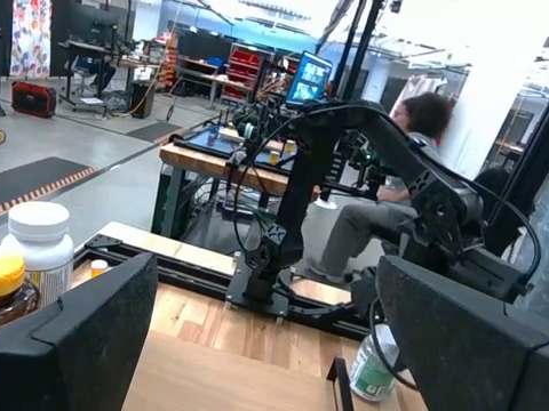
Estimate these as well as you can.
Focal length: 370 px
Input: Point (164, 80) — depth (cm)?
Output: 563.3
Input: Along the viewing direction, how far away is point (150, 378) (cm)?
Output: 35.7
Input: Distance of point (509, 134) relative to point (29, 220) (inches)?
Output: 240.6
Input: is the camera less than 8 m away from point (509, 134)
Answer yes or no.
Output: Yes
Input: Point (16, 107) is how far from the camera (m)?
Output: 4.651
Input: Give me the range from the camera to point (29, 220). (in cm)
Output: 31.8
